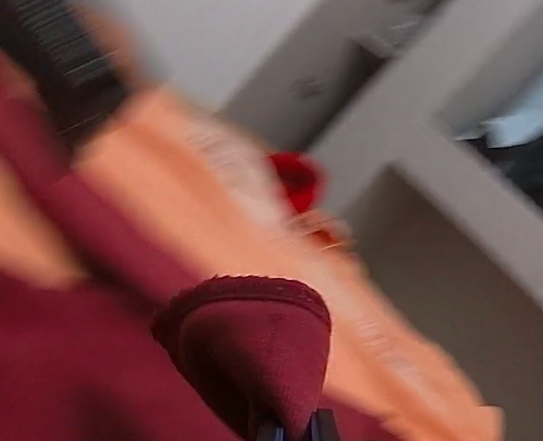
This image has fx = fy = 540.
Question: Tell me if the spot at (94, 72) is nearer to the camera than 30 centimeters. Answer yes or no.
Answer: yes

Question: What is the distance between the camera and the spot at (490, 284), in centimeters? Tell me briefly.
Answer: Estimated at 208 centimeters.

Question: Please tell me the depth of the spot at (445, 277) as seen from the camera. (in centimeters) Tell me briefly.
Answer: Close to 219 centimeters.

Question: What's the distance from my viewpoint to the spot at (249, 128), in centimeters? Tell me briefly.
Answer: 225 centimeters or so.

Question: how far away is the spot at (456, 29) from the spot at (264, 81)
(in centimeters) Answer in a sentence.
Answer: I get 77 centimeters.

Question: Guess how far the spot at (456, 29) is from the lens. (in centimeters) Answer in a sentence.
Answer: It's roughly 190 centimeters from the lens.

